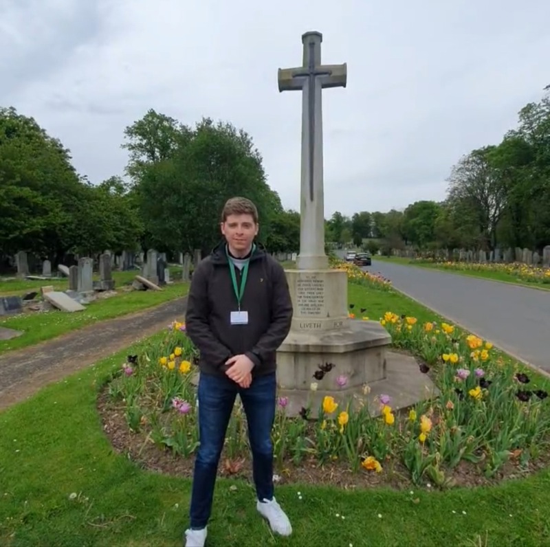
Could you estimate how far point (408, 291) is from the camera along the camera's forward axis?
60.4ft

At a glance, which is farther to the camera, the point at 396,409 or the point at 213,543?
the point at 396,409

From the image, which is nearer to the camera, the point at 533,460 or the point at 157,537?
the point at 157,537

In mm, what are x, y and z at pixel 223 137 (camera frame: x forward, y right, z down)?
(24500, -3082, -8103)

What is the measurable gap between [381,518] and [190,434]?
175 centimetres

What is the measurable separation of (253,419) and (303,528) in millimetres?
818

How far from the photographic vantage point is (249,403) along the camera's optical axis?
8.05 ft

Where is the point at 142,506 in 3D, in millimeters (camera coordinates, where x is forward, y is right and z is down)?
(2840, -911, 1602)

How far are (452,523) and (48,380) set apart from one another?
5.59 m

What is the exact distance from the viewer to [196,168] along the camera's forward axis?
24.0 metres

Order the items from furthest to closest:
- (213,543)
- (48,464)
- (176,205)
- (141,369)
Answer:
(176,205) → (141,369) → (48,464) → (213,543)

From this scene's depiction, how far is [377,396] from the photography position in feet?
14.0

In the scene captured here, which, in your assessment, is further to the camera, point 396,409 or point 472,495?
point 396,409

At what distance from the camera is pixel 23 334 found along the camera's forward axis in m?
9.02

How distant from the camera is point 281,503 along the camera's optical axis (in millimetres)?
2859

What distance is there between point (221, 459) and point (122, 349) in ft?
16.0

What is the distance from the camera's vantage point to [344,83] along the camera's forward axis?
565cm

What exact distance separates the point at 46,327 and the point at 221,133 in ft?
60.2

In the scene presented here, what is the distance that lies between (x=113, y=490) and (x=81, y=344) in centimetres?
596

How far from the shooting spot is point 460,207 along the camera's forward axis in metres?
52.8

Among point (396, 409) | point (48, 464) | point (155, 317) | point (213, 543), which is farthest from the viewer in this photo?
point (155, 317)

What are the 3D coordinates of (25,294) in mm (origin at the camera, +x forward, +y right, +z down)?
(16016, -9673, 814)

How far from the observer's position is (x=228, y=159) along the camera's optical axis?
2448 centimetres
